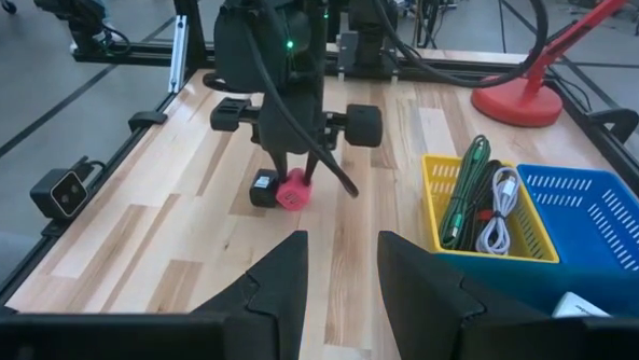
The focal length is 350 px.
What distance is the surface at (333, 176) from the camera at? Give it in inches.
19.4
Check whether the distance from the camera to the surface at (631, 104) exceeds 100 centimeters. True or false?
true
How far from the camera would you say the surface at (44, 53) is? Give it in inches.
110.5
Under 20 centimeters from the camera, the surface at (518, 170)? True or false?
false
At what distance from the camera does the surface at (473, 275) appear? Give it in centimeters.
32.8
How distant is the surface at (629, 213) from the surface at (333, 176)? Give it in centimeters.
34.0
